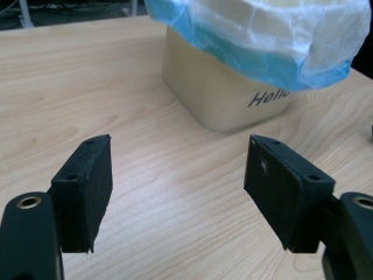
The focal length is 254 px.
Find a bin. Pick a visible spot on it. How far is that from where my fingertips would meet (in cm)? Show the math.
Where the fingertips would meet: pixel (175, 156), depth ≈ 11.4 cm
Bin: pixel (224, 92), depth ≈ 26.5 cm
Ahead = object depth − fingertip depth = 26.5 − 11.4 = 15.1 cm
Right of the fingertips ≈ 6.4 cm
Down from the fingertips ≈ -5.7 cm
Total distance = √(ahead² + right² + down²) = √(15.1² + 6.4² + (-5.7)²) = 17.4 cm
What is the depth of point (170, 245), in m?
0.21
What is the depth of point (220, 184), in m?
0.26
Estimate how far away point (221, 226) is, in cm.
22.5
